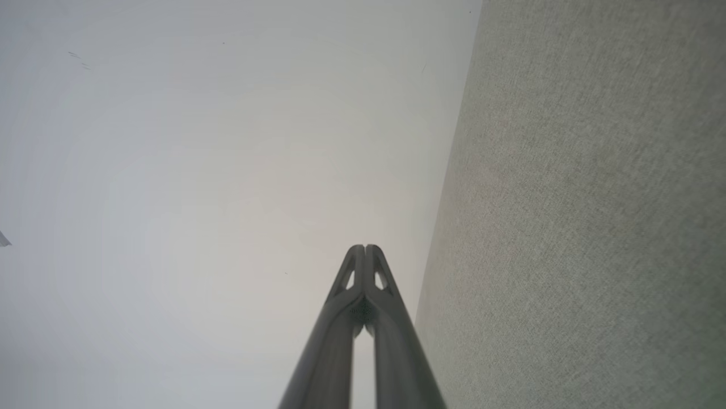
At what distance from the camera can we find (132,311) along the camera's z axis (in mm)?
670

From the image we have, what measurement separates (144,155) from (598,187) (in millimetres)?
656

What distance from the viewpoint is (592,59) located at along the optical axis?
146 mm

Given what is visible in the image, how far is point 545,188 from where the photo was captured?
183 millimetres

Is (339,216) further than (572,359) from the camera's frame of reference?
Yes

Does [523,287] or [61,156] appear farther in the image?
[61,156]

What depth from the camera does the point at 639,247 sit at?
123 millimetres

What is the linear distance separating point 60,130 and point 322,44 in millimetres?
502

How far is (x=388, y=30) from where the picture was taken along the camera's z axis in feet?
1.546

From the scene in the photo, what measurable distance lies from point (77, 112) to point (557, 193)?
0.713m

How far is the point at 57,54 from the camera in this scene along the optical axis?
43.4cm

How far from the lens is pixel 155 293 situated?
0.655 metres

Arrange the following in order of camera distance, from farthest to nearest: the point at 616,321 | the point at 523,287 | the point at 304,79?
the point at 304,79 → the point at 523,287 → the point at 616,321

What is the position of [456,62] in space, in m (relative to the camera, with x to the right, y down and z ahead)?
(0.167, -0.251, 0.494)

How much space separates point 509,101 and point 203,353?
2.966 feet

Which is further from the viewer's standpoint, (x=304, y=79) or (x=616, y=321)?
(x=304, y=79)

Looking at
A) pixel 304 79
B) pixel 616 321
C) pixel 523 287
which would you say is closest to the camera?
pixel 616 321

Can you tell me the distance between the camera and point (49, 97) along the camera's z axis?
46.2cm

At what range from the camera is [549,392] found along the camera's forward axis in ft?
0.582

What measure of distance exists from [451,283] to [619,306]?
0.736 ft

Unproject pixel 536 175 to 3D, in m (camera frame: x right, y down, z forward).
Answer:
(0.120, -0.020, 0.193)

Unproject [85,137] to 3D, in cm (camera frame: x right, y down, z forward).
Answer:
(-50.7, -12.2, 49.7)

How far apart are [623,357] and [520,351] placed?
8.6 cm
